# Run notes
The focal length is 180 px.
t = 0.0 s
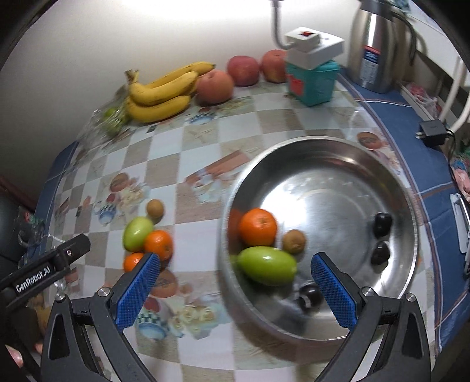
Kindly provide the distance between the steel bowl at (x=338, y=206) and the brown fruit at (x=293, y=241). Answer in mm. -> 81 mm
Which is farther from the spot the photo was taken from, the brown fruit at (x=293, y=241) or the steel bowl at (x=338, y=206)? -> the steel bowl
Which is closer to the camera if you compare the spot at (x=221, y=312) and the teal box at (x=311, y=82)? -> the spot at (x=221, y=312)
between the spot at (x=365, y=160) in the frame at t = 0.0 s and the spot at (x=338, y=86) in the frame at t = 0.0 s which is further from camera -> the spot at (x=338, y=86) in the frame at t = 0.0 s
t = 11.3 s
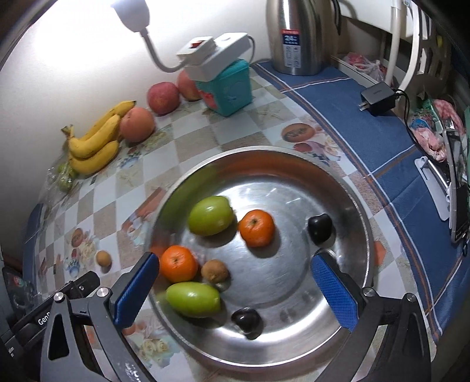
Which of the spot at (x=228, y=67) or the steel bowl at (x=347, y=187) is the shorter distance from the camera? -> the steel bowl at (x=347, y=187)
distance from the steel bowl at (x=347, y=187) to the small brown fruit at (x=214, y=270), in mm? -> 158 mm
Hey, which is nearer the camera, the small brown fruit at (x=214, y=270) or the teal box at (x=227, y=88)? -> the small brown fruit
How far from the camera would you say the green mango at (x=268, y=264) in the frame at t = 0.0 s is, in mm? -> 154 mm
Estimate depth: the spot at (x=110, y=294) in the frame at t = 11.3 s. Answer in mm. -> 61 mm
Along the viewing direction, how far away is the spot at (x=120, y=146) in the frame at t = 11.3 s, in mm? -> 338 mm
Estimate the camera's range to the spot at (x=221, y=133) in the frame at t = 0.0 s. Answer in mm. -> 280 mm
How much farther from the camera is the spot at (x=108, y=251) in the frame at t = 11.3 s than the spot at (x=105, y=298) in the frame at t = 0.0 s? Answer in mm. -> 170 mm
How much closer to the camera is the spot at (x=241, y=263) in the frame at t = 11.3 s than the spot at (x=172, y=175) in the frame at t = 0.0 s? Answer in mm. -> 78 mm
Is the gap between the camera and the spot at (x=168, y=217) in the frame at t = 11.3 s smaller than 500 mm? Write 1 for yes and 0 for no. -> 1
